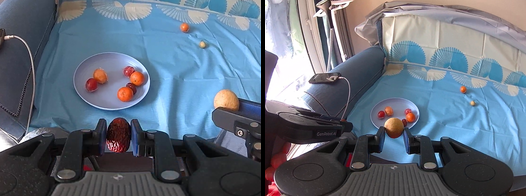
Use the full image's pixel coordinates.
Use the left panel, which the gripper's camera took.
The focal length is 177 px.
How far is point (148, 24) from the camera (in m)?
0.68
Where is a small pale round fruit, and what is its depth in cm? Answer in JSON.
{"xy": [203, 45], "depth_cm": 59.4}
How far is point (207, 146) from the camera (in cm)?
8.1
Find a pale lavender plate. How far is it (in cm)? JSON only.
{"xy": [87, 95], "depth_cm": 42.9}
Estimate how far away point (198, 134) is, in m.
0.38
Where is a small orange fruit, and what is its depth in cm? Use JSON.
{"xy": [184, 27], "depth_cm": 63.8}
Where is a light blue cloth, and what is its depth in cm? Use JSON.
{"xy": [184, 69], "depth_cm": 51.9}
